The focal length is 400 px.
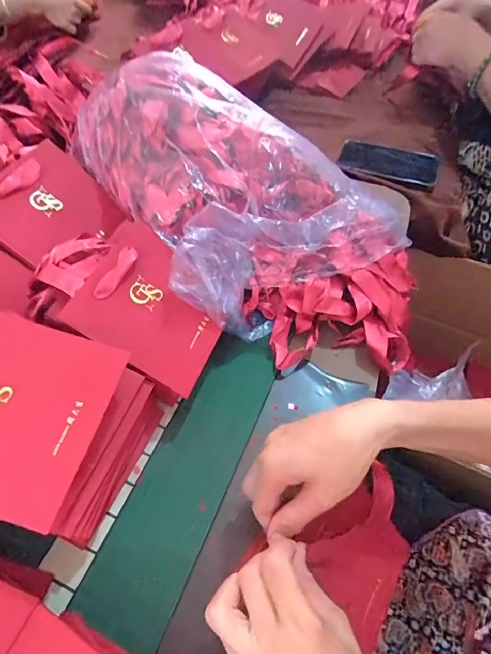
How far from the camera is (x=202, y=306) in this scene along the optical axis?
415 mm

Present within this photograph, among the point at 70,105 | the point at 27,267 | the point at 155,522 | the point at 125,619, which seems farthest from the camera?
the point at 70,105

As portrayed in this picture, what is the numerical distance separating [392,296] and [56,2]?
0.99 meters

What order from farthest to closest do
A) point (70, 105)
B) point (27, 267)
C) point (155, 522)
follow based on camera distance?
point (70, 105), point (27, 267), point (155, 522)

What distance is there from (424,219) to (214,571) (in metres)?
0.57

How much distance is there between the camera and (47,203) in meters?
0.47

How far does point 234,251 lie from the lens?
1.413ft

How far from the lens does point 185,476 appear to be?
15.25 inches

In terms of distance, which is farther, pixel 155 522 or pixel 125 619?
pixel 155 522

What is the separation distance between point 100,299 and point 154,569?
24.4cm

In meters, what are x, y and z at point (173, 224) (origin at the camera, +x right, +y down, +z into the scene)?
(-0.077, -0.110, 0.430)

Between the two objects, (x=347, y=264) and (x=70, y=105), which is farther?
(x=70, y=105)

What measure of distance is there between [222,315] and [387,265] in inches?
8.62

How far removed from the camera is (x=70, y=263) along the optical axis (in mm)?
387

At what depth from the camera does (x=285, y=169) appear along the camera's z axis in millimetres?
451

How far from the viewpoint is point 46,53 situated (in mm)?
617

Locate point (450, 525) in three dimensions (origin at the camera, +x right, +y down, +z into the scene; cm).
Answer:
(22.6, 21.8, 44.3)

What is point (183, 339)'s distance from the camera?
1.332 feet

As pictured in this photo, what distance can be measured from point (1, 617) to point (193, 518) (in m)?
0.15

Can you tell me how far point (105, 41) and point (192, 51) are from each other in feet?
1.72

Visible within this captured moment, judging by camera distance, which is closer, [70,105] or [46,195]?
[46,195]

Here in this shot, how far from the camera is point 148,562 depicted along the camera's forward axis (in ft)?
1.15

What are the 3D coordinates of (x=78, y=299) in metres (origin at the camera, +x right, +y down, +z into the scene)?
(-0.154, -0.026, 0.371)
